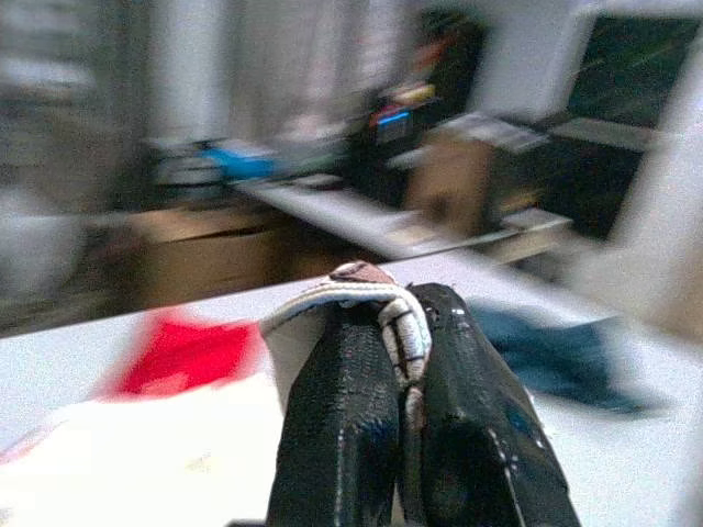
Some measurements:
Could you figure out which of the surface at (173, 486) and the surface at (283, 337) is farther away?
the surface at (173, 486)
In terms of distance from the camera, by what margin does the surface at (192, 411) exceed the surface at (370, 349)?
around 32.1 centimetres
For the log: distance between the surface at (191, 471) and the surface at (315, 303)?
around 31.7 centimetres
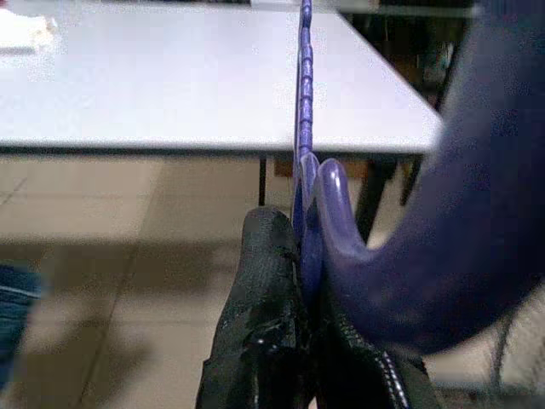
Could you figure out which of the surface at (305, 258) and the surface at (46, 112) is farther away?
the surface at (46, 112)
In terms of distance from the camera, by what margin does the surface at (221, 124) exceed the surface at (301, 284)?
around 34.2 centimetres
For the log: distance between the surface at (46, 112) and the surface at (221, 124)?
around 20.7 centimetres
